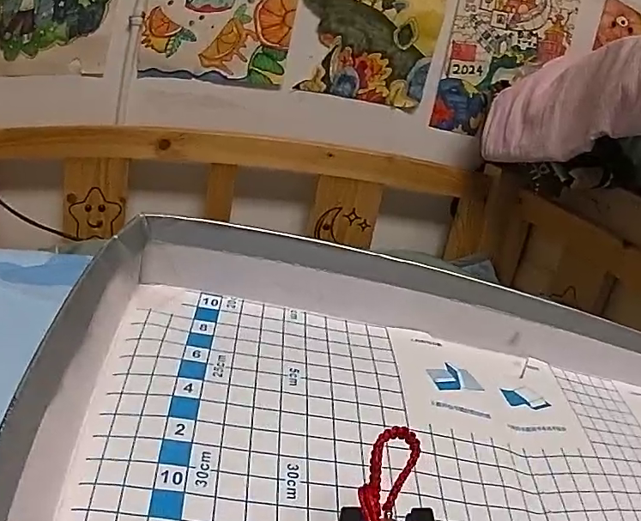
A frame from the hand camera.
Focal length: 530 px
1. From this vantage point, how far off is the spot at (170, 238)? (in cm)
22.8 centimeters or so.
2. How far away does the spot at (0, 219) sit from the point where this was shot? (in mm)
The spot at (0, 219) sits about 858 millimeters away.
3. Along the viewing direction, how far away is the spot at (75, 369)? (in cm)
The depth is 16.4 centimeters.
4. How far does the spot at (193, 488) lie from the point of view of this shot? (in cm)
Its depth is about 14.8 centimeters.
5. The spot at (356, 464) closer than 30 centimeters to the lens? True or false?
True.
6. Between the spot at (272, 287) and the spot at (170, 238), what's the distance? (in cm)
Close to 5.2 centimeters.
